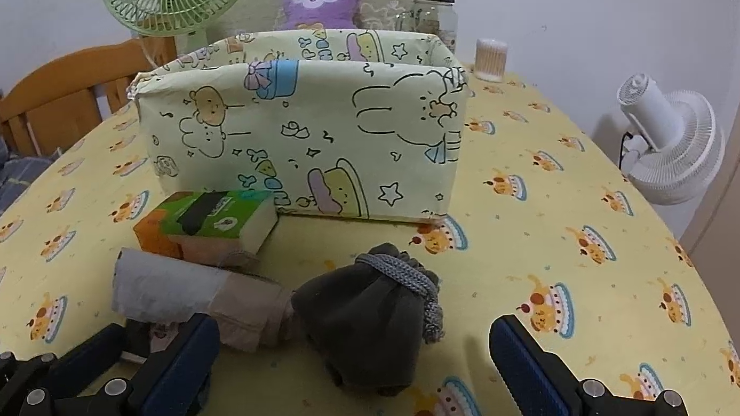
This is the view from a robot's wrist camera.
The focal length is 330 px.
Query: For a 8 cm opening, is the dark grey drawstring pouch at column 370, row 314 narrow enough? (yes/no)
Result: yes
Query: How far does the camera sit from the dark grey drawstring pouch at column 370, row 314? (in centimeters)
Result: 11.6 cm
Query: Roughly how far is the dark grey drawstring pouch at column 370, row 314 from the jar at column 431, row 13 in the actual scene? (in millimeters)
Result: 498 mm
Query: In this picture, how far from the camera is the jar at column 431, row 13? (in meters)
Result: 0.433 m
